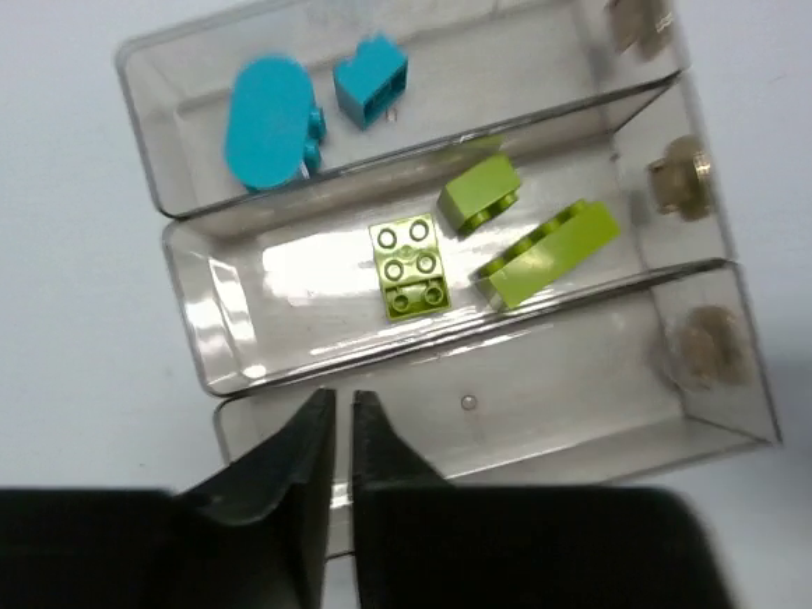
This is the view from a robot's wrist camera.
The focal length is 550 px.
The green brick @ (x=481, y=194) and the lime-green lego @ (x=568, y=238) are 0.045 meters apart.
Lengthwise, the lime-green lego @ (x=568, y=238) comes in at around 0.067 meters.
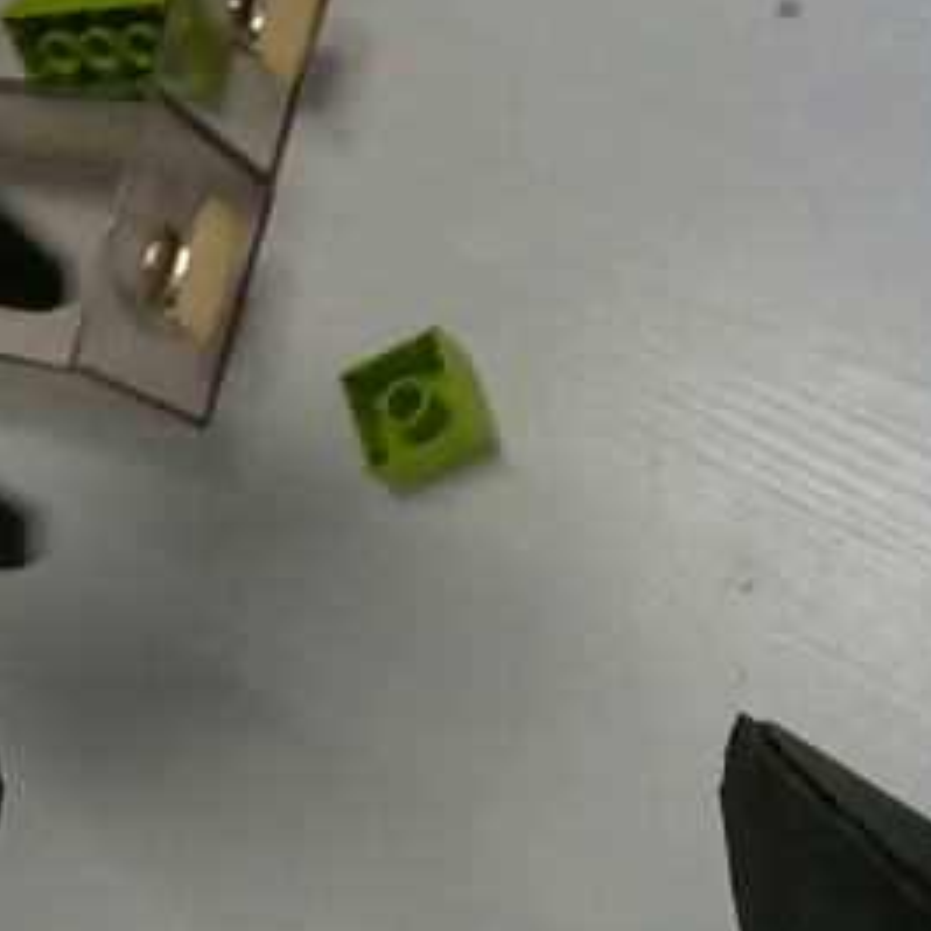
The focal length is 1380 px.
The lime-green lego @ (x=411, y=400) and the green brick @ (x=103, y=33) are 0.161 meters apart.
